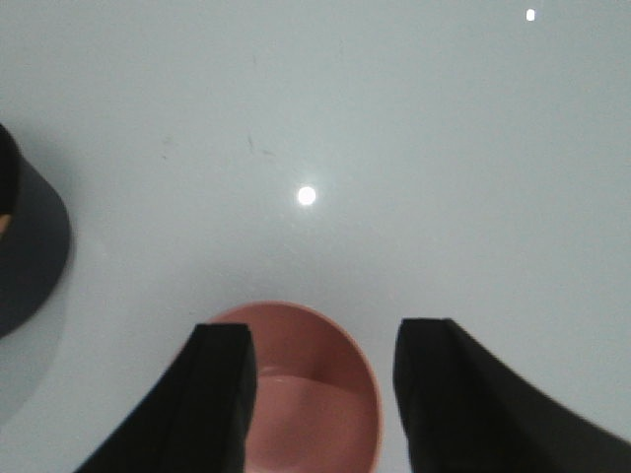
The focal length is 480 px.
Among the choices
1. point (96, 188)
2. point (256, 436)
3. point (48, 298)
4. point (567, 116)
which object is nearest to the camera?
point (256, 436)

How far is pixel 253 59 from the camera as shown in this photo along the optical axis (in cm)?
50.1

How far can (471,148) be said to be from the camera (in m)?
0.447

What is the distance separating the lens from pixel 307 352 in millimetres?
332

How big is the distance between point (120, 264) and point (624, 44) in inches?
21.12

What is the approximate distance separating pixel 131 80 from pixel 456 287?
1.207ft

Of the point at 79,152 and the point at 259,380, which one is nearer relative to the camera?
the point at 259,380

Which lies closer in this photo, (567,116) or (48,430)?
(48,430)

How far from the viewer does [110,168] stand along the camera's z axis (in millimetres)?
438

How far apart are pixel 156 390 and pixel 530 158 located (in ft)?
1.405

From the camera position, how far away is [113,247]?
0.401m

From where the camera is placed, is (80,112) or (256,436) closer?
(256,436)

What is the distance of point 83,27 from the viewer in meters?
0.524

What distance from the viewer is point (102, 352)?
362mm

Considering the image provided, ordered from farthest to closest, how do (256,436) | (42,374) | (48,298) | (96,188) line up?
(96,188)
(48,298)
(42,374)
(256,436)

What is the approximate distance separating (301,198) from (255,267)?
0.075 meters

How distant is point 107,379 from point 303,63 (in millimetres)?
342

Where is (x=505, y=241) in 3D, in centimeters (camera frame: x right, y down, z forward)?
(15.9, 1.4, 40.3)

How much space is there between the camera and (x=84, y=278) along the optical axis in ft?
1.275

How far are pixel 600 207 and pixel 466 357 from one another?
0.390 meters

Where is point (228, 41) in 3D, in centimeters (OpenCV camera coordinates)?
(-8.9, -19.2, 51.2)

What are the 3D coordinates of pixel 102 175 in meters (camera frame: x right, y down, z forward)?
(-0.187, -0.044, 0.435)

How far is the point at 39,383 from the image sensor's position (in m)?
0.351
